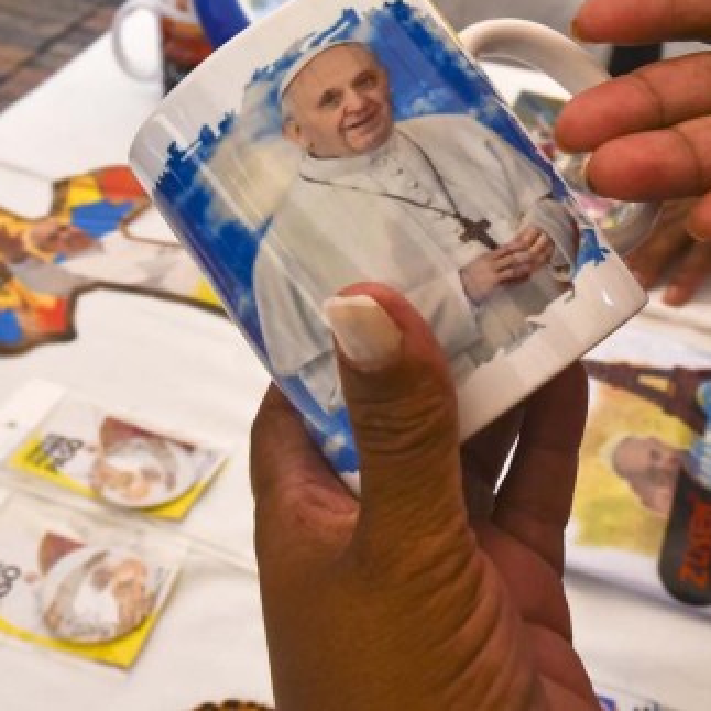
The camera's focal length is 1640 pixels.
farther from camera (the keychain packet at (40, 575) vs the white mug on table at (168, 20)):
the white mug on table
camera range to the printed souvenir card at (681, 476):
0.791 m
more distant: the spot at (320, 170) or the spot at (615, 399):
the spot at (615, 399)
